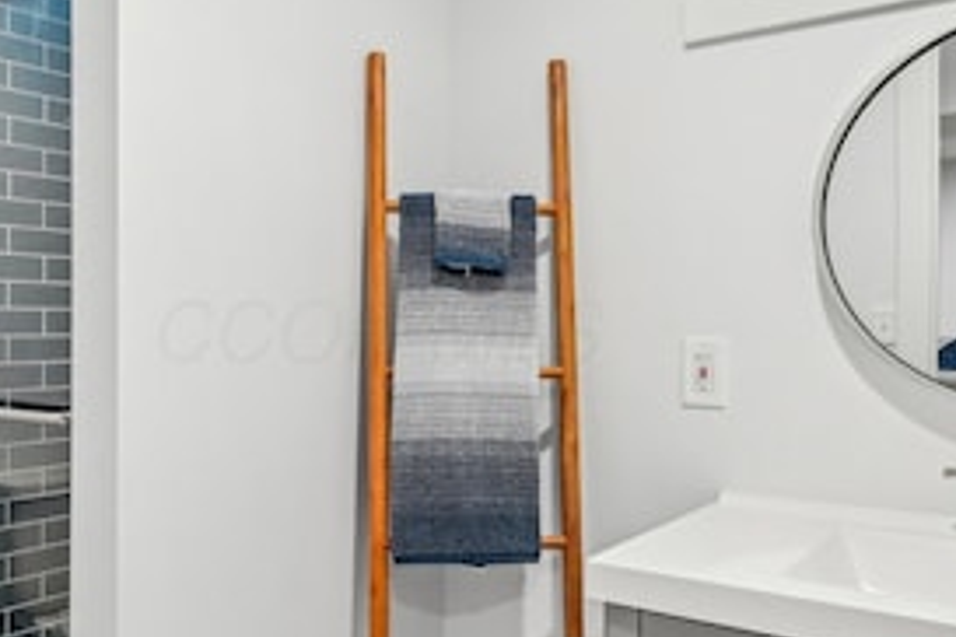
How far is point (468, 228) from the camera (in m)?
1.75
